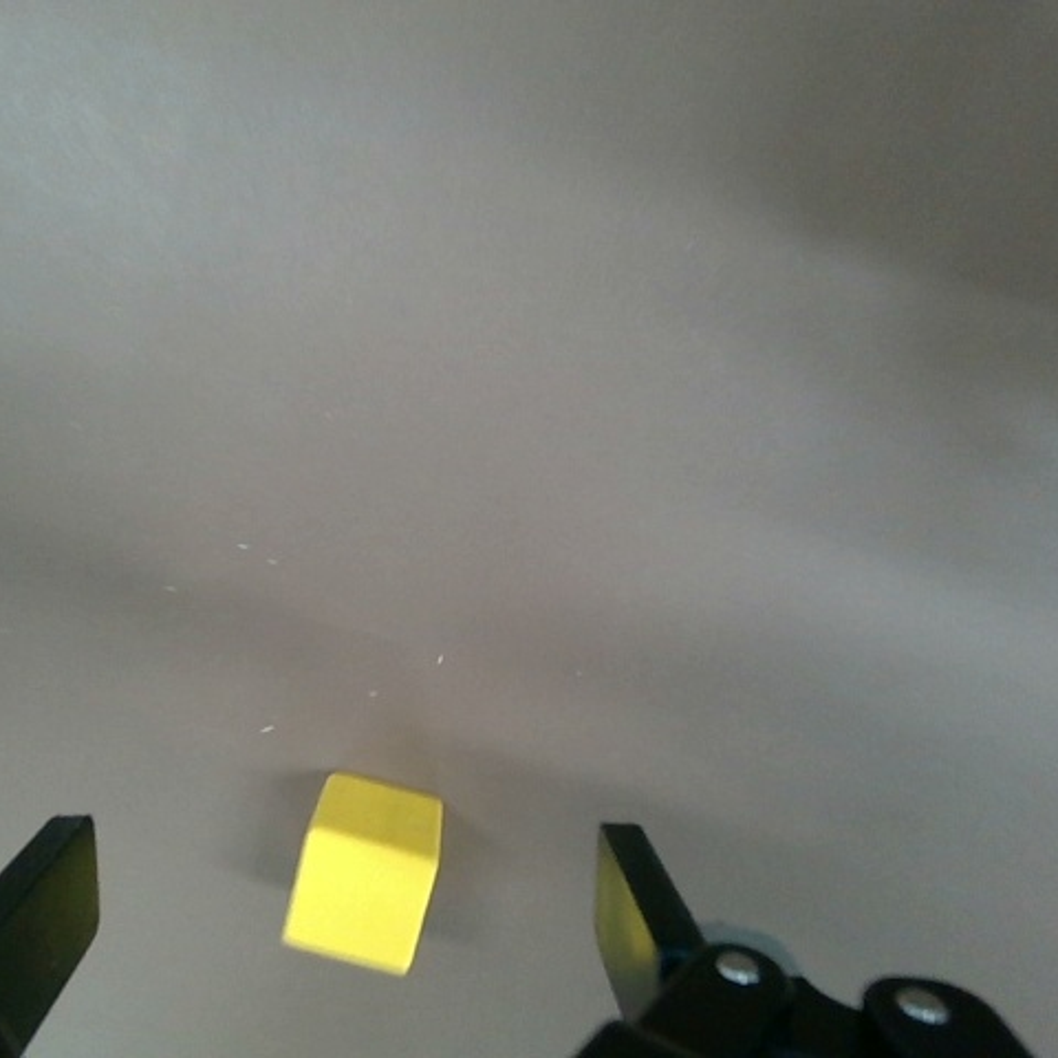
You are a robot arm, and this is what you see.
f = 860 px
Would you mind estimating how wide the yellow block is, in mm? Format: JSON
=> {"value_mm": 48}
Estimate depth: the yellow block. (Unit: mm) Format: JSON
=> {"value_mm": 310}
